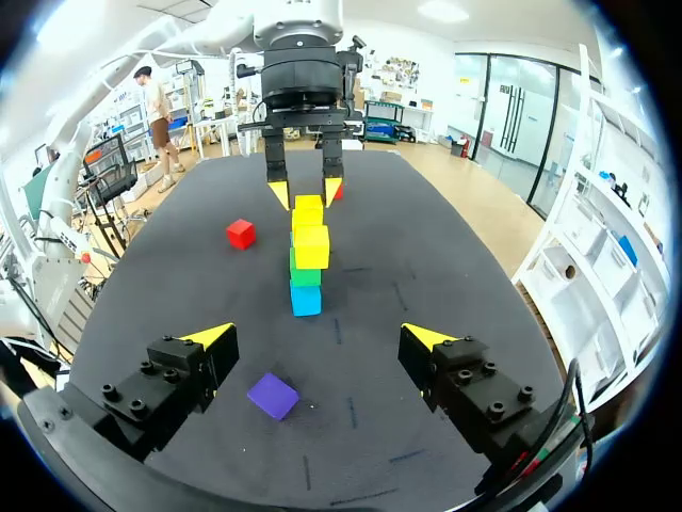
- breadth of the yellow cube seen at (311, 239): 3 cm
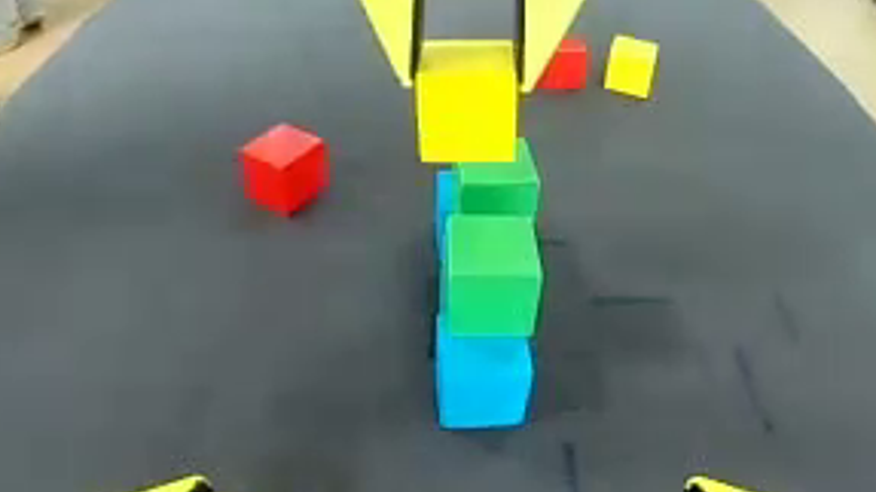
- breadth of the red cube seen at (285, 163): 4 cm
